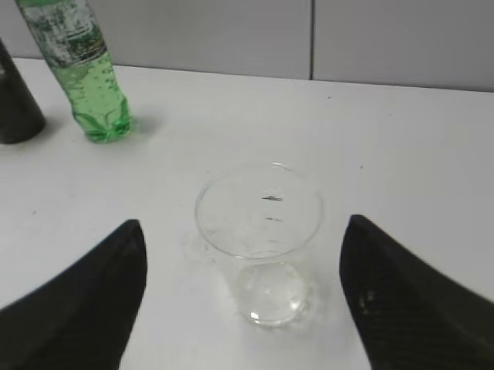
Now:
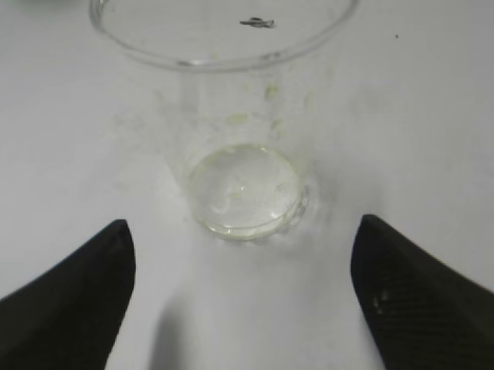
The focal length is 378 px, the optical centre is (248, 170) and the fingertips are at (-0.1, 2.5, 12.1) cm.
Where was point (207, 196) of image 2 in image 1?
[247, 297]
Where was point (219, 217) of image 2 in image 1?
[256, 312]
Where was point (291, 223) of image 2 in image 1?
[302, 314]
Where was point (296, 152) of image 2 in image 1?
[303, 263]
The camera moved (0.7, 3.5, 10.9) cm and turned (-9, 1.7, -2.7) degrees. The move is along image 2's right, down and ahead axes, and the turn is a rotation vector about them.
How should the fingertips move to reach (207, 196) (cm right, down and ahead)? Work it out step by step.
In image 1: (247, 297)
Lens distortion: small
Without the rotation = (247, 297) rotated by (9, -1.7, 2.7) degrees = (232, 233)
Disparity in y = 233 − 196 = 37 px
Pixels from centre = 233 − 170 = 63 px
Depth = (focal length × move down − pixels from centre × move ahead) / disparity = (378 × 3.5 − 63 × 10.9) / 37 = (1323 − 686.7) / 37 = 636.3 / 37 = 17.2 cm
Right of the camera = (x − centre x) × depth / focal length = (207 − 248) × 17.2 / 378 = -1.9 cm
Down from the camera = (y − centre y) × depth / focal length = (196 − 170) × 17.2 / 378 = 1.2 cm
From the fingertips = (right, down, depth) − fingertips = (-1.9, 1.2, 17.2) − (-0.1, 2.5, 12.1) = (-1.8, -1.3, 5.1) cm
Between the fingers? no
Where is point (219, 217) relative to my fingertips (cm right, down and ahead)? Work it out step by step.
In image 1: (256, 312)
Lens distortion: small
Without the rotation = (256, 312) rotated by (9, -1.7, 2.7) degrees = (240, 247)
Disparity in y = 247 − 217 = 30 px
Pixels from centre = 247 − 170 = 77 px
Depth = (focal length × move down − pixels from centre × move ahead) / disparity = (378 × 3.5 − 77 × 10.9) / 30 = (1323 − 839.3) / 30 = 483.7 / 30 = 16.1 cm
Right of the camera = (x − centre x) × depth / focal length = (219 − 248) × 16.1 / 378 = -1.2 cm
Down from the camera = (y − centre y) × depth / focal length = (217 − 170) × 16.1 / 378 = 2.0 cm
From the fingertips = (right, down, depth) − fingertips = (-1.2, 2.0, 16.1) − (-0.1, 2.5, 12.1) = (-1.1, -0.5, 4.0) cm
Between the fingers? no
